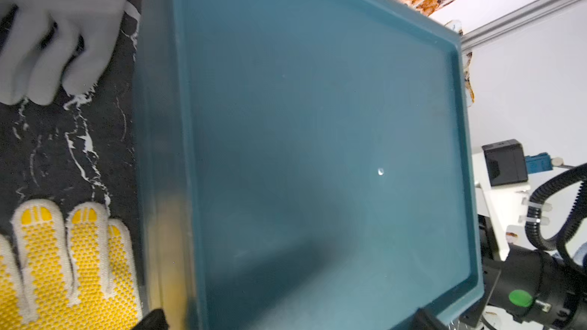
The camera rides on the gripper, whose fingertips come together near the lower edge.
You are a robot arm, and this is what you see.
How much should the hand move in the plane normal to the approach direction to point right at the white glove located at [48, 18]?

left by 20.4 cm and up by 10.6 cm

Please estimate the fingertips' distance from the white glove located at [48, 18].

roughly 29.4 cm

